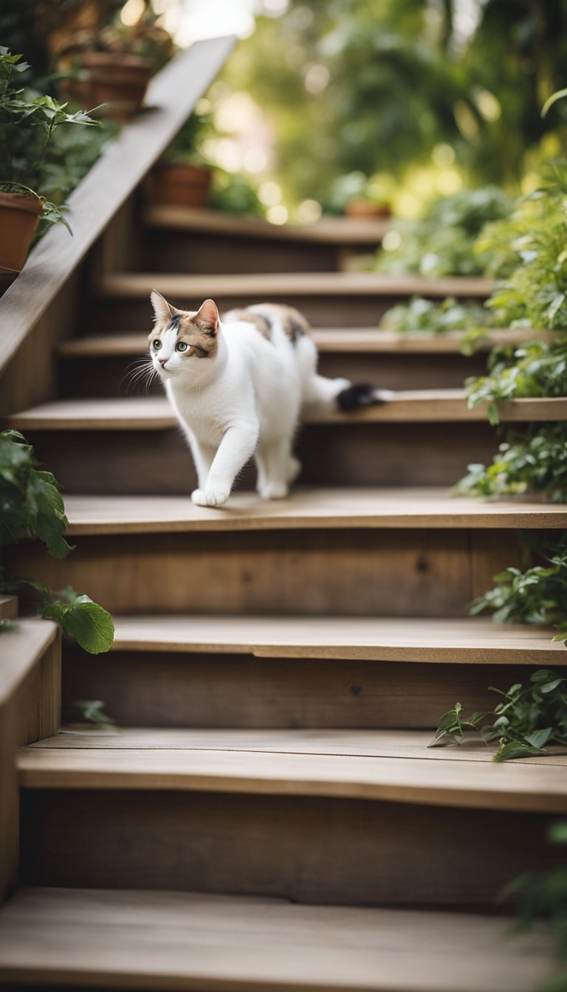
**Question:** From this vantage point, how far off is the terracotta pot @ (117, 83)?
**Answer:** 2.69 m

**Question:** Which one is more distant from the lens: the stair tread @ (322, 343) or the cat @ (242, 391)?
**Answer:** The stair tread

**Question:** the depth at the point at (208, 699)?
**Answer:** 1.89 m

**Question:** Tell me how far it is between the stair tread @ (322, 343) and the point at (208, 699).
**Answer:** 0.79 m

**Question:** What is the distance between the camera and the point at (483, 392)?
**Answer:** 2.02 m

